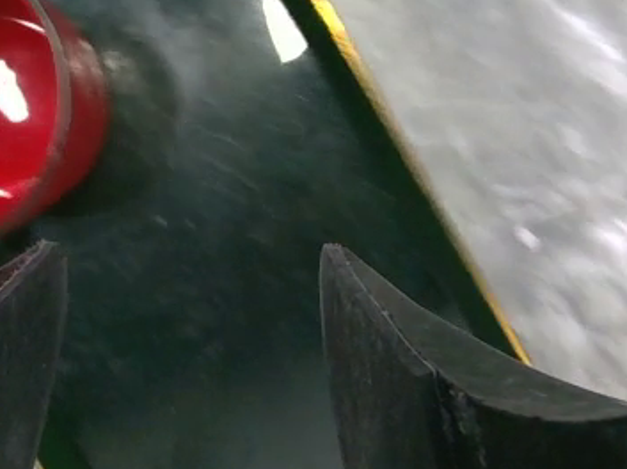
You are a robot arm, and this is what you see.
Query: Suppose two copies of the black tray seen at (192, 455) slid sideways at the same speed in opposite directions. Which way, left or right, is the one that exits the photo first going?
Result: Left
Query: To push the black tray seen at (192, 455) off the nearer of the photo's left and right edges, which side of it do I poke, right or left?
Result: Right
